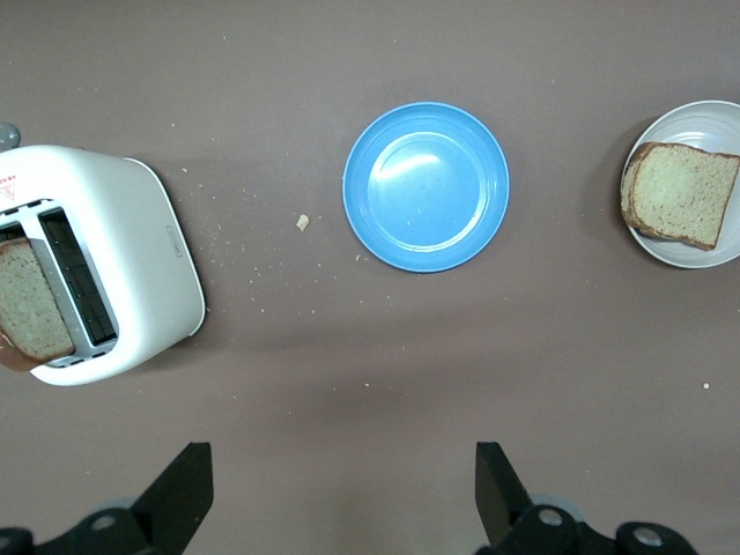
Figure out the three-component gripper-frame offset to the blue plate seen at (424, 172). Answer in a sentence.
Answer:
The blue plate is 7.2 cm right, 16.1 cm up and 39.3 cm forward.
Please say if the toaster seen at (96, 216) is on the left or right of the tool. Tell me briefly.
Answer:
Left, as far as I can tell.
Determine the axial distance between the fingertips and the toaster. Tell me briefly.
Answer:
Something like 24.7 cm.
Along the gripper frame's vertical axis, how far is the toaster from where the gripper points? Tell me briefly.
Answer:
The toaster is 10.0 cm up.
